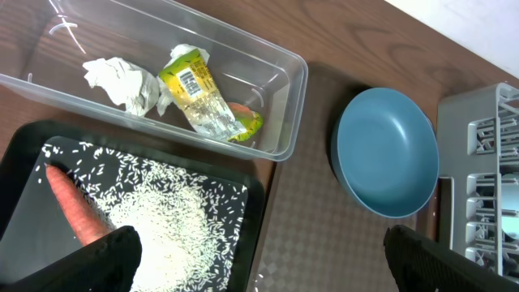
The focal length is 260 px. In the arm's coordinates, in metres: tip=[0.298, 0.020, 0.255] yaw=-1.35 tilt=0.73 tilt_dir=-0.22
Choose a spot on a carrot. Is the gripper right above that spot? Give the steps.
Carrot: at (91, 229)
Going straight down, the gripper lands at: (187, 208)
Error right in the image ≈ -0.101 m
Error up in the image ≈ -0.021 m
Image right, in the arm's axes = (cos(yaw), sin(yaw)) = (cos(-1.35), sin(-1.35)) = (0.219, -0.976)
Image up, in the arm's axes = (-sin(yaw), cos(yaw)) = (0.976, 0.219)
Move = error right * image right + error up * image up = -0.101 * (0.219, -0.976) + (-0.021) * (0.976, 0.219) = (-0.043, 0.094) m
Goal = tip + move = (0.298, 0.020) + (-0.043, 0.094) = (0.255, 0.114) m
Length of the move = sqrt((-0.043)^2 + 0.094^2) = 0.103 m
Lined up (within 0.02 m)? 0.103 >= 0.02, so no
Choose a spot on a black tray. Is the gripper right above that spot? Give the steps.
Black tray: at (36, 132)
Going straight down, the gripper lands at: (187, 208)
Error right in the image ≈ -0.170 m
Error up in the image ≈ 0.083 m
Image right, in the arm's axes = (cos(yaw), sin(yaw)) = (cos(-1.35), sin(-1.35)) = (0.219, -0.976)
Image up, in the arm's axes = (-sin(yaw), cos(yaw)) = (0.976, 0.219)
Move = error right * image right + error up * image up = -0.170 * (0.219, -0.976) + 0.083 * (0.976, 0.219) = (0.044, 0.184) m
Goal = tip + move = (0.298, 0.020) + (0.044, 0.184) = (0.342, 0.204) m
Length of the move = sqrt(0.044^2 + 0.184^2) = 0.189 m
Lined up (within 0.02 m)? 0.189 >= 0.02, so no
